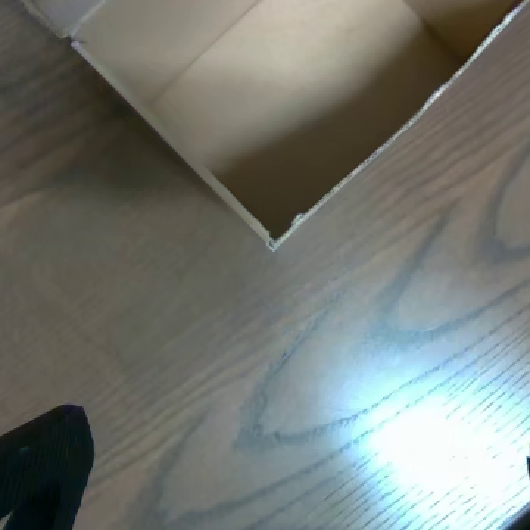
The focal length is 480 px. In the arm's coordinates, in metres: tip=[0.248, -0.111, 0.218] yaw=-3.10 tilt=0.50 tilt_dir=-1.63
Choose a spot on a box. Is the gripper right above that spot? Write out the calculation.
Box: at (277, 86)
Going straight down, the gripper lands at: (288, 328)
Error right in the image: about -0.008 m
Error up in the image: about 0.166 m
Image right, in the arm's axes = (cos(yaw), sin(yaw)) = (cos(-3.10), sin(-3.10)) = (-0.999, -0.042)
Image up, in the arm's axes = (-sin(yaw), cos(yaw)) = (0.042, -0.999)
Move = error right * image right + error up * image up = -0.008 * (-0.999, -0.042) + 0.166 * (0.042, -0.999) = (0.015, -0.165) m
Target = tip + move = (0.248, -0.111) + (0.015, -0.165) = (0.263, -0.276) m
Distance to move = sqrt(0.015^2 + (-0.165)^2) = 0.166 m
Lined up (within 0.02 m)? 0.166 >= 0.02, so no
